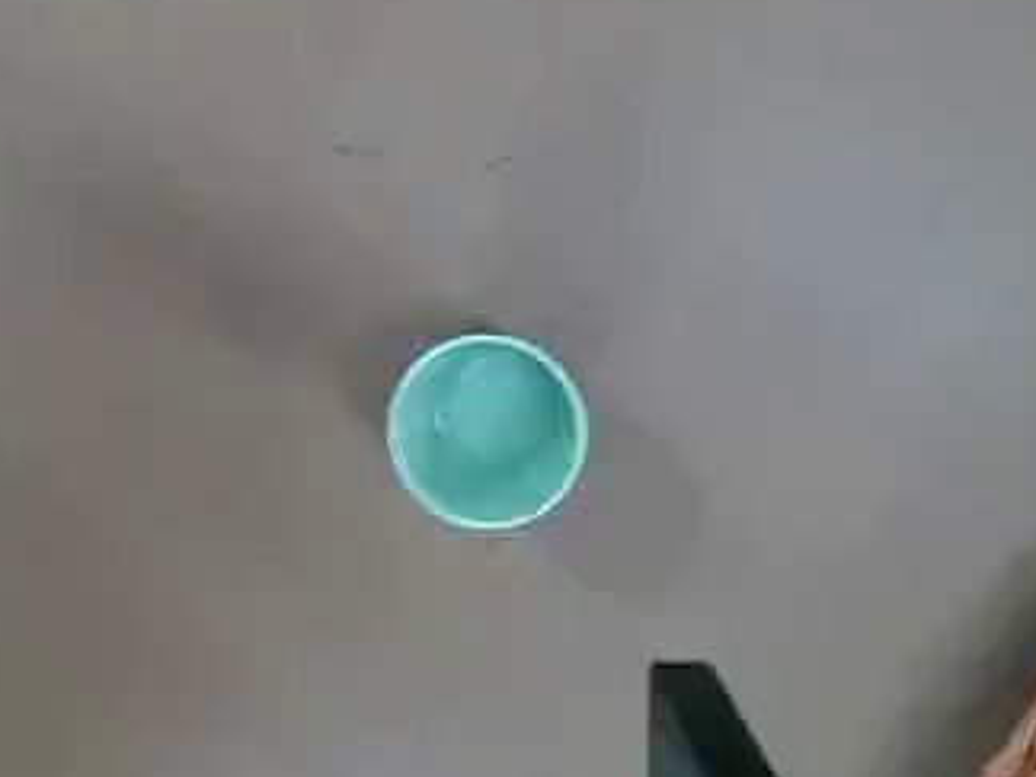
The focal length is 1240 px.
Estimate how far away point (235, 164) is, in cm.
59.6
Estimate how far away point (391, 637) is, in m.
0.578
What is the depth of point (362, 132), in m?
0.583
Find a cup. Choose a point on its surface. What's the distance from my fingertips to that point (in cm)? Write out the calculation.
Where the fingertips would meet: pixel (294, 672), depth ≈ 15.6 cm
Cup: pixel (481, 430), depth ≈ 56.1 cm
Forward = object depth - fingertip depth = 56.1 - 15.6 = 40.5 cm
Right of the fingertips ≈ 6.2 cm
Down from the fingertips ≈ 3.2 cm
Straight-line distance = sqrt(forward^2 + right^2 + down^2) = sqrt(40.5^2 + 6.2^2 + 3.2^2) = 41.1 cm
